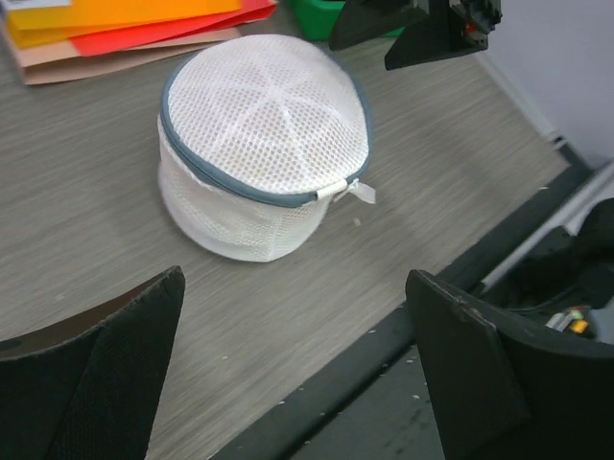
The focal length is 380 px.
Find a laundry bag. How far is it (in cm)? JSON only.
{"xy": [265, 144], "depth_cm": 25.0}
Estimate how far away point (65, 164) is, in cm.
34.7
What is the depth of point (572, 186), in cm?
54.1
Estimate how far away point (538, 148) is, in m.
0.54
